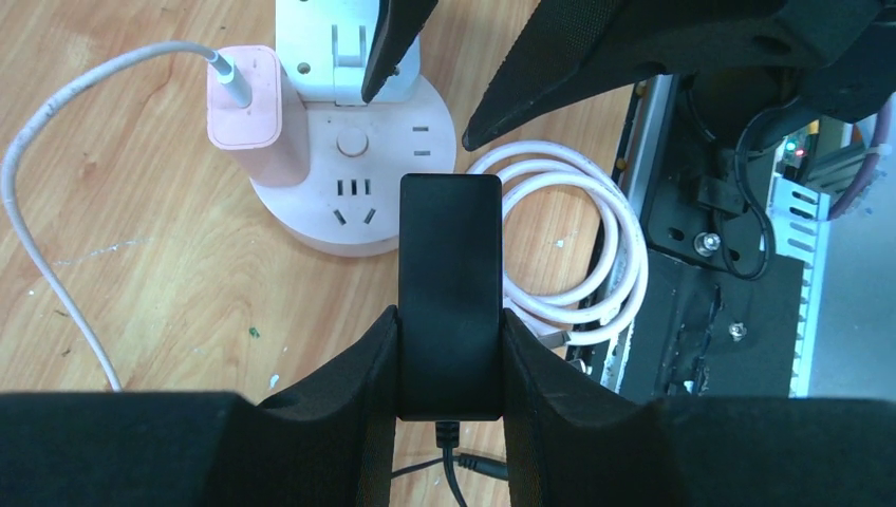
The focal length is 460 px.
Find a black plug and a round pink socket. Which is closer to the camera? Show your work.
Black plug: at (450, 264), depth ≈ 12.7 cm
Round pink socket: at (354, 201), depth ≈ 21.2 cm
Comparison: 12.7 < 21.2
Closer to the camera: black plug
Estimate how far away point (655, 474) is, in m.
0.040
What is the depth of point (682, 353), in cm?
25.0
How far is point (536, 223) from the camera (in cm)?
25.4
